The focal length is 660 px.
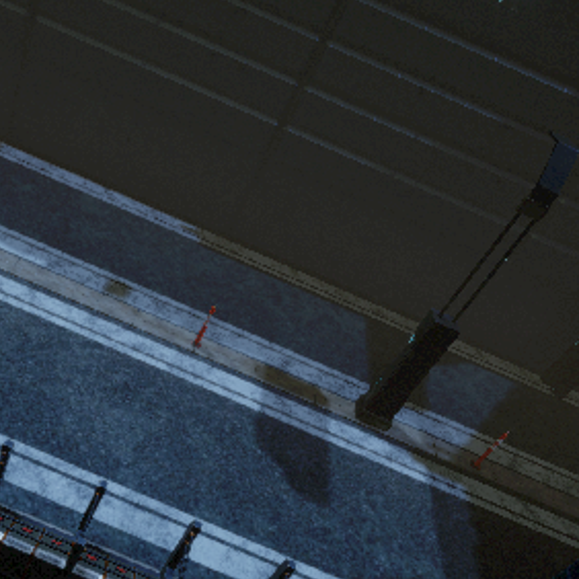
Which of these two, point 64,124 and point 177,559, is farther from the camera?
point 64,124

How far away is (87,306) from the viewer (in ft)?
38.7

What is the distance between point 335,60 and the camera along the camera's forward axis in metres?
14.3

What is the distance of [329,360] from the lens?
14.1m

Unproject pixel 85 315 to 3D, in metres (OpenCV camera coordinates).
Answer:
(-3.77, 0.47, 11.58)

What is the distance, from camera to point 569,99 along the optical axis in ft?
48.2

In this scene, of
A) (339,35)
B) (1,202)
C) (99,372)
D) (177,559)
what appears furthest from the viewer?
(339,35)

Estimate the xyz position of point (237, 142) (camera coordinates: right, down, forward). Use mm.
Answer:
(-1297, -3294, 15222)

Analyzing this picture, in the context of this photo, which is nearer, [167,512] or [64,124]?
[167,512]

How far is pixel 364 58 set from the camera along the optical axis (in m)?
14.4

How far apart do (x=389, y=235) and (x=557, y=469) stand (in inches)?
241

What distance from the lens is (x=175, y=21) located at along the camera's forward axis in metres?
14.1

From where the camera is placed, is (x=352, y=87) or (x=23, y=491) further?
(x=352, y=87)

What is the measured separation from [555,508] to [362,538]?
494cm

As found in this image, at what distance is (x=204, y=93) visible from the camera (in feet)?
48.2

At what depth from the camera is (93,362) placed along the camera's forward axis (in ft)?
35.0

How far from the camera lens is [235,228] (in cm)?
1647

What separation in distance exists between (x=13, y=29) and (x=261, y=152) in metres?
6.18

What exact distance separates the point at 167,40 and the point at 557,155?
8.00 meters

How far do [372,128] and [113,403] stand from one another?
8428 mm

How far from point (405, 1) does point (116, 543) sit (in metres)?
11.5

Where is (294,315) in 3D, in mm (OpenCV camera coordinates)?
(5, 606, 14975)

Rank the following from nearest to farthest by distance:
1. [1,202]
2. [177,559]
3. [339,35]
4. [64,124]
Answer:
[177,559], [1,202], [339,35], [64,124]
